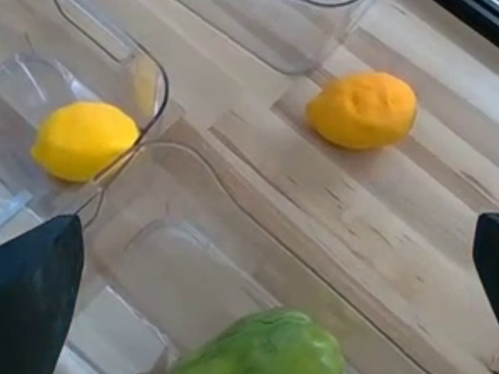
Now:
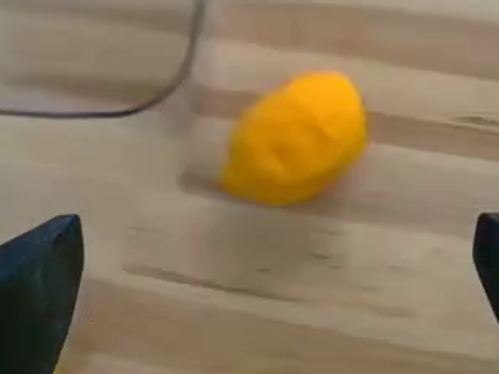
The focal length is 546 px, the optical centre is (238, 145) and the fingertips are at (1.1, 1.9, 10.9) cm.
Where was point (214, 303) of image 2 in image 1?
[250, 179]
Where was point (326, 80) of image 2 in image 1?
[400, 84]
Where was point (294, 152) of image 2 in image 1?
[365, 104]
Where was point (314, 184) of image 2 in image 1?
[363, 132]
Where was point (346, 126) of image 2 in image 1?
[402, 109]
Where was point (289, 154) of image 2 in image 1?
[362, 103]
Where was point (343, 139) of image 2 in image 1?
[395, 115]
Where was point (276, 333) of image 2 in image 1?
[278, 221]
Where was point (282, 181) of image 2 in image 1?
[347, 117]
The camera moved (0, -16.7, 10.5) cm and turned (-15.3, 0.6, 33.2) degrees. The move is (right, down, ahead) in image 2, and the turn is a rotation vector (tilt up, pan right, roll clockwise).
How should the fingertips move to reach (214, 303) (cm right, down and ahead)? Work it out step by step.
Match in image 1: (250, 179)
Lens distortion: small
Corrected for the turn = (250, 179) rotated by (15.3, -0.6, -33.2) degrees = (220, 29)
Disparity in y = 29 - 303 = -274 px
Pixels from centre = 29 - 145 = -116 px
Depth = (focal length * move down - pixels from centre * move ahead) / disparity = (546 * (-16.7) - (-116) * 10.5) / (-274) = (-9118.2 - (-1218)) / (-274) = -7900.2 / (-274) = 28.8 cm
Right of the camera = (x - centre x) * depth / focal length = (214 - 238) * 28.8 / 546 = -1.3 cm
Down from the camera = (y - centre y) * depth / focal length = (303 - 145) * 28.8 / 546 = 8.3 cm
From the fingertips = (right, down, depth) - fingertips = (-1.3, 8.3, 28.8) - (1.1, 1.9, 10.9) = (-2.4, 6.4, 17.9) cm
Between the fingers? no
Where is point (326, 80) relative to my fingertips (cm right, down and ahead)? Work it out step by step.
Match in image 1: (400, 84)
Lens distortion: small
Corrected for the turn = (400, 84) rotated by (15.3, -0.6, -33.2) degrees = (300, -151)
Disparity in y = -151 - 80 = -231 px
Pixels from centre = -151 - 145 = -296 px
Depth = (focal length * move down - pixels from centre * move ahead) / disparity = (546 * (-16.7) - (-296) * 10.5) / (-231) = (-9118.2 - (-3108)) / (-231) = -6010.2 / (-231) = 26.0 cm
Right of the camera = (x - centre x) * depth / focal length = (326 - 238) * 26.0 / 546 = 4.2 cm
Down from the camera = (y - centre y) * depth / focal length = (80 - 145) * 26.0 / 546 = -3.1 cm
From the fingertips = (right, down, depth) - fingertips = (4.2, -3.1, 26.0) - (1.1, 1.9, 10.9) = (3.1, -5.0, 15.1) cm
Between the fingers? no
